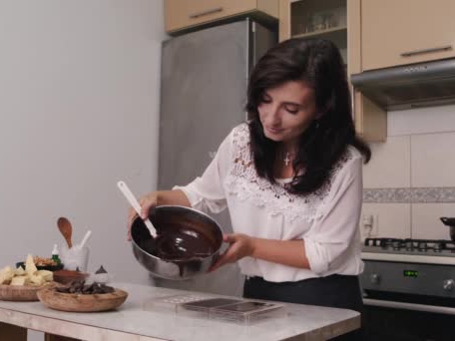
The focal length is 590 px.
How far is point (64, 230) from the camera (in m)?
1.926
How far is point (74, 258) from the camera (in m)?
1.734
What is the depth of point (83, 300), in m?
1.127
